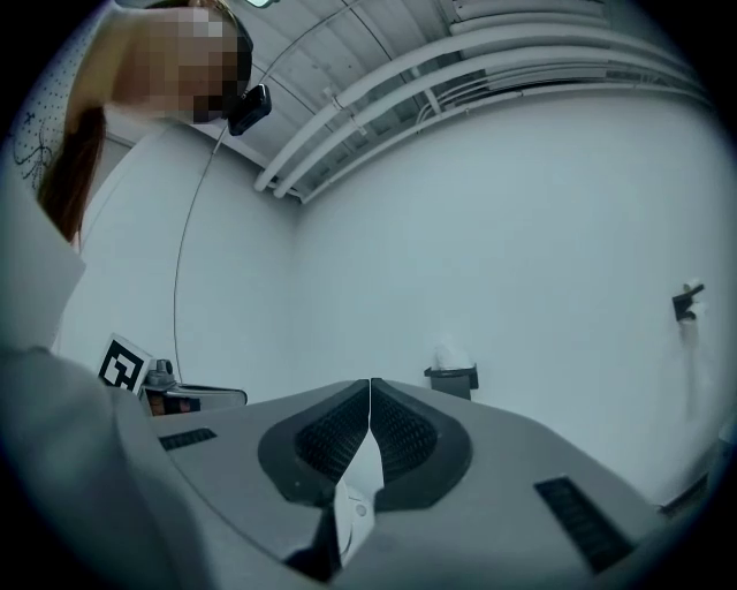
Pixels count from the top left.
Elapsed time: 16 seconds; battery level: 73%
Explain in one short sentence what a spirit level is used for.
A spirit level is used to check whether a surface is perfectly horizontal or vertical.

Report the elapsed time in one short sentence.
The elapsed time is 16 seconds.

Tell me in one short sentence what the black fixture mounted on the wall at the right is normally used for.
It is normally used to hold a roll of toilet paper.

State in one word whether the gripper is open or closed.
Closed

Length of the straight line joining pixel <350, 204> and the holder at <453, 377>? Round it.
About 1.19 metres.

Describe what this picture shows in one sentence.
A fisheye view over a grey gripper with dark textured jaws shows a white-walled room with pipes along the ceiling, a person with a blurred face at the upper left, and a black-and-white square marker at the left.

